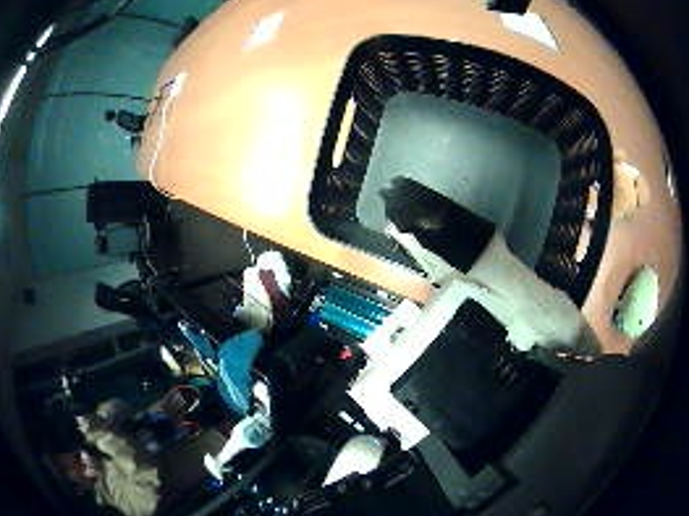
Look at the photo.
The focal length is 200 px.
Camera-to-point (360, 271) range?
Options: 0.160 m | 0.392 m | 0.251 m
0.392 m
From the camera's viewpoint, is point (436, 108) closer in than point (250, 310)?
Options: Yes | No
Yes
depth of point (210, 147)
Options: 2.470 m | 5.217 m | 1.170 m | 0.554 m
0.554 m
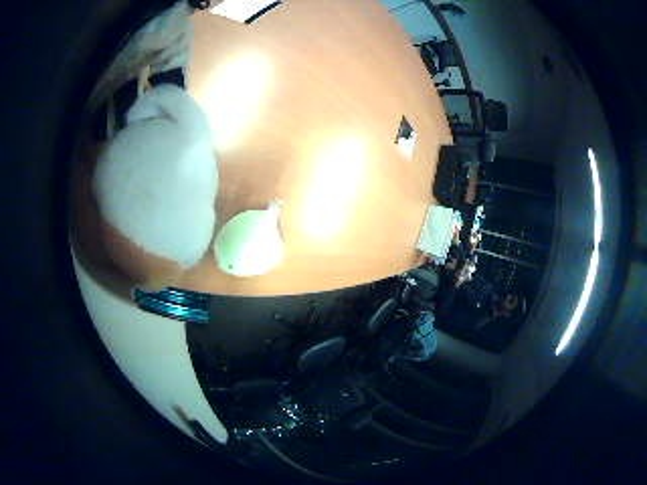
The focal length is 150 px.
Camera-to-point (342, 134) range?
Options: 0.175 m | 0.635 m | 0.269 m | 0.413 m
0.413 m
From the camera's viewpoint, is point (429, 241) closer in than point (312, 203)?
Options: No | Yes
No
depth of point (278, 144)
Options: 1.582 m | 0.531 m | 0.916 m | 0.307 m
0.307 m
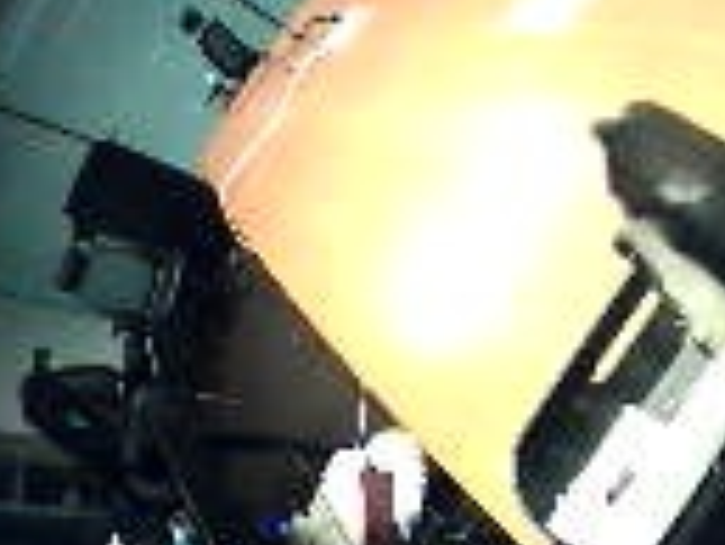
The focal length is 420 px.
Camera-to-point (356, 486) range?
Options: 0.593 m | 1.111 m
1.111 m
From the camera's viewpoint, is point (435, 132) closer in than point (547, 497)?
Options: No | Yes
No
depth of point (441, 171)
Options: 0.673 m | 2.448 m | 1.284 m
0.673 m
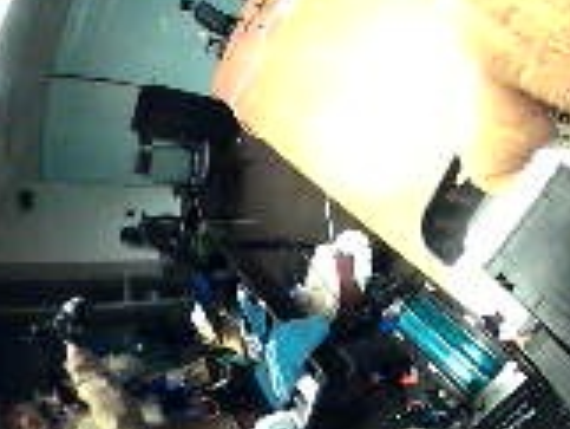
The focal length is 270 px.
Camera-to-point (352, 104) range?
Options: 0.354 m | 0.697 m
0.697 m
From the camera's viewpoint, is point (380, 65) closer in than point (260, 161)?
Options: No | Yes
Yes
depth of point (384, 40)
Options: 0.623 m | 5.730 m | 2.735 m | 1.305 m
0.623 m
